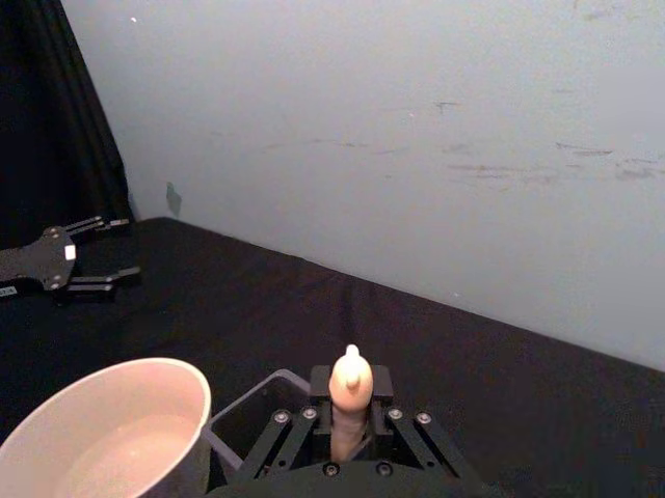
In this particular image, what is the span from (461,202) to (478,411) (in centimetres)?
19.8

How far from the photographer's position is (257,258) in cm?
63.0

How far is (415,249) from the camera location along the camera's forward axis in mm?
477

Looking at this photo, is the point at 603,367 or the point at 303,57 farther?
the point at 303,57

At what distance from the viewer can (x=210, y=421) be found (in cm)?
19.2

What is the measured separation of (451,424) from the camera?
33.0 cm

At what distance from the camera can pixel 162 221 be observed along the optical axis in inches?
33.72

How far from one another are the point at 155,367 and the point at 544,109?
1.222 feet

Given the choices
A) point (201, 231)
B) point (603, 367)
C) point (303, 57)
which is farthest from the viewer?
point (201, 231)

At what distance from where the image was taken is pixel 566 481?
0.28 m

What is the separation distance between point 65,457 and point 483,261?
394mm

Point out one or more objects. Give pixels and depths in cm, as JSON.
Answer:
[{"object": "holder", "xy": [249, 410], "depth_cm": 20.5}]

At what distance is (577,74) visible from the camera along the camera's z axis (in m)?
0.31

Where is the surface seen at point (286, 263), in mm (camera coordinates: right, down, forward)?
(-65, 20, 602)

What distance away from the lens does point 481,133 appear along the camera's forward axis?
1.224 ft

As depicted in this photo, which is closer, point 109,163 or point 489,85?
point 489,85

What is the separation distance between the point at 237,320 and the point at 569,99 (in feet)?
1.32

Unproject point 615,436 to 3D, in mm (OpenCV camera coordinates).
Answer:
(210, 138, 299)
